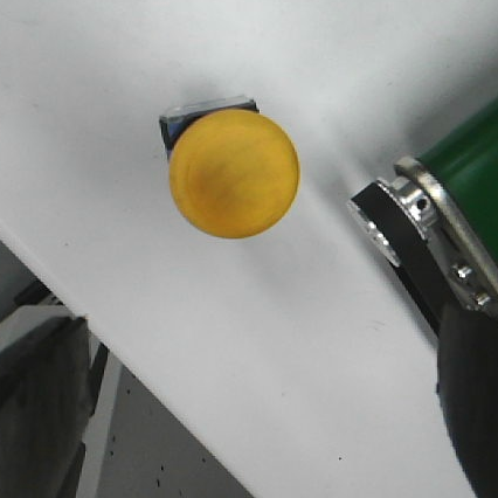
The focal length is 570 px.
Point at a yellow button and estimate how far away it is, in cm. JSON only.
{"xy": [233, 160], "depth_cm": 16.3}
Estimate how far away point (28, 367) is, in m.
0.086
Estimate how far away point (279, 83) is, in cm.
23.4
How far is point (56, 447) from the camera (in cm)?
9.4
